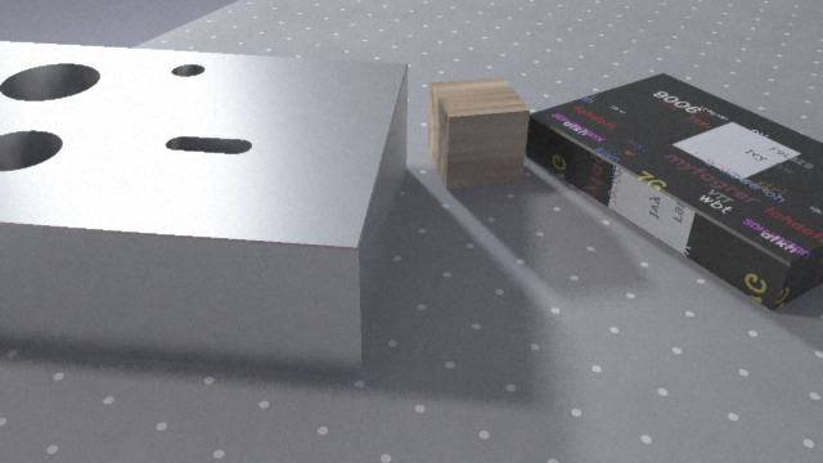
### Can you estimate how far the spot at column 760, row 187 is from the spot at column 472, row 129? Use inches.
4.0 inches

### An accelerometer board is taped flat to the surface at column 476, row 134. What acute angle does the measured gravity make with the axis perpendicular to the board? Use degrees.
90 degrees

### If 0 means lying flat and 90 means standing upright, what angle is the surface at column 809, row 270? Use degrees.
90 degrees

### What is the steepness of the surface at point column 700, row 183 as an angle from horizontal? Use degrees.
0 degrees

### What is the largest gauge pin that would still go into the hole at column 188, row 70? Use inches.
0.5 inches

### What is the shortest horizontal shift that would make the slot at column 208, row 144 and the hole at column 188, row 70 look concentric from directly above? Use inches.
2.3 inches

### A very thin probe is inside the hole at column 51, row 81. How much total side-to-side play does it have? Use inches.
1.3 inches

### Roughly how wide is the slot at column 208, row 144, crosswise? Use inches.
0.4 inches

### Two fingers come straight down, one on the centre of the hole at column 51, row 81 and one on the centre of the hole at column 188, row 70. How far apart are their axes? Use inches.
1.8 inches

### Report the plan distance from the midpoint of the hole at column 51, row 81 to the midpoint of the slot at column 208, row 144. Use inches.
3.0 inches

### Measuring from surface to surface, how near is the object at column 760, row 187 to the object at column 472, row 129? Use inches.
0.3 inches

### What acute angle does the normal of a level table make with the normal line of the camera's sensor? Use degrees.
55 degrees

